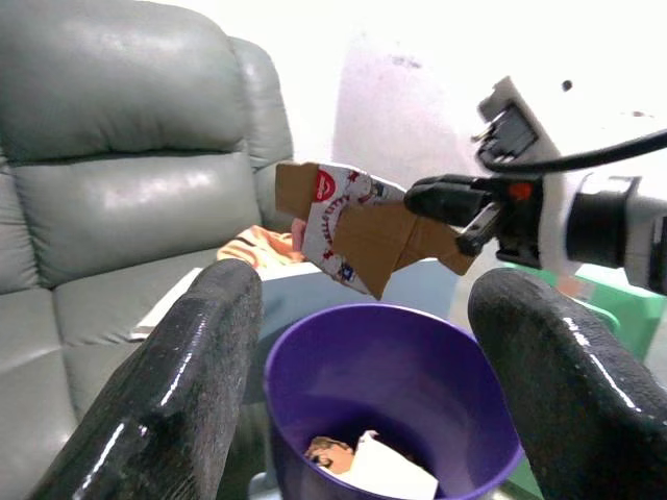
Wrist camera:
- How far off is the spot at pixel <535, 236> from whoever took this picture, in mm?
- Its depth is about 224 mm.
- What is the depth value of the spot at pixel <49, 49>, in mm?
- Estimated at 862 mm.
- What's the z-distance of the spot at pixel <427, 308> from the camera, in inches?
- It's 26.2 in away.
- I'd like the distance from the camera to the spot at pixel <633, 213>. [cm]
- It's roughly 18.9 cm from the lens.
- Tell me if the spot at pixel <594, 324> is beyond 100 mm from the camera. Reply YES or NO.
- NO
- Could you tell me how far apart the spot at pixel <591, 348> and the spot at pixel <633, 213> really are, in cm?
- Close to 15.8 cm.
